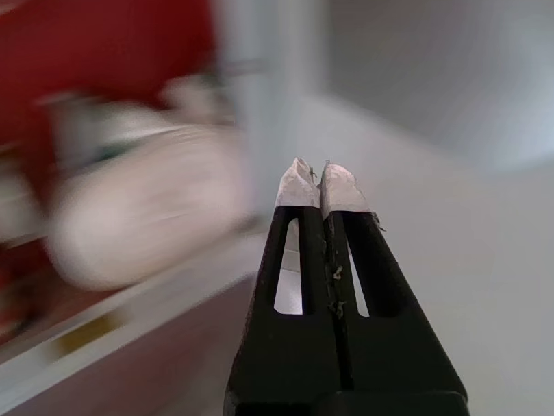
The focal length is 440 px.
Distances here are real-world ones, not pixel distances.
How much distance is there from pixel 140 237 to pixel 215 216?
4.45 inches

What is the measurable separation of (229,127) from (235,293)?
0.264 m

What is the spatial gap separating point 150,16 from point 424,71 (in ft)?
1.345

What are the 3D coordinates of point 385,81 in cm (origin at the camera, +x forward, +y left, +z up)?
(38.0, -9.5, 11.1)

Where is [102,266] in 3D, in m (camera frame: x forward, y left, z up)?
(0.575, 0.228, -0.076)

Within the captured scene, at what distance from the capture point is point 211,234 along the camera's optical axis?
663mm

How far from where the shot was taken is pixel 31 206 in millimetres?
544

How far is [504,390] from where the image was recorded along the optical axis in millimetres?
418

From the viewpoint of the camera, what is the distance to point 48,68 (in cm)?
54.8

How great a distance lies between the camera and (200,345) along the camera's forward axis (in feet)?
2.348

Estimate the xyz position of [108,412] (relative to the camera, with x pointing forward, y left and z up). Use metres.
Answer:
(0.660, 0.251, -0.305)

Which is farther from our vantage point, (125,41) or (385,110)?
(125,41)

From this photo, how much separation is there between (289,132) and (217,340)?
1.257 ft

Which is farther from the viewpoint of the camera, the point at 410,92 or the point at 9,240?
the point at 9,240

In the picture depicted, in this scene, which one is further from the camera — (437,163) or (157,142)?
(157,142)

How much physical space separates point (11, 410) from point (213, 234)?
0.339 metres

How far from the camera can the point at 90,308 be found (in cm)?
57.9

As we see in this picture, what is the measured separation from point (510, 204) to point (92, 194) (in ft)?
1.490

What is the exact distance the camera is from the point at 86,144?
0.516 m

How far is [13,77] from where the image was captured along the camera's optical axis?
0.531 meters

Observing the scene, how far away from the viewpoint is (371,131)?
1.375 feet
